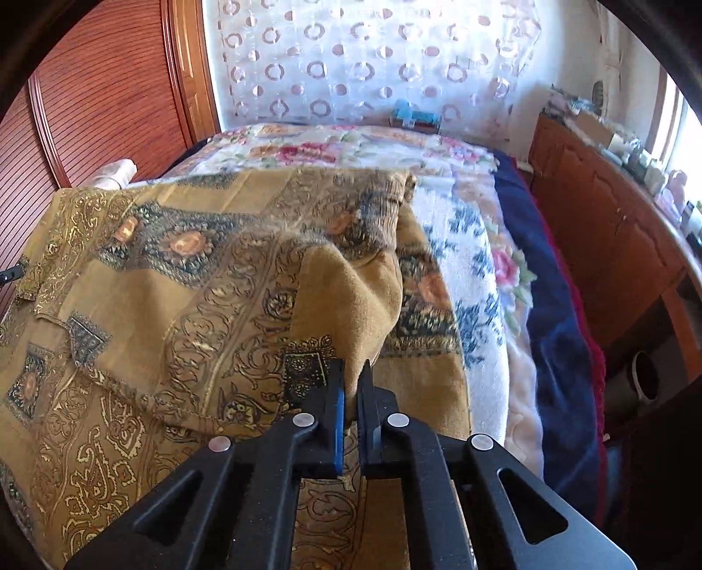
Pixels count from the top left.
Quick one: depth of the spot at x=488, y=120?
146.9 cm.
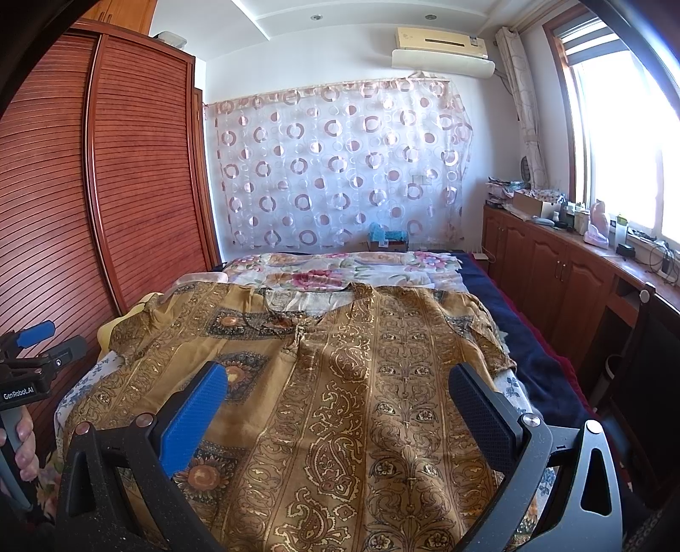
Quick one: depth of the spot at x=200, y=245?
132.9 cm.
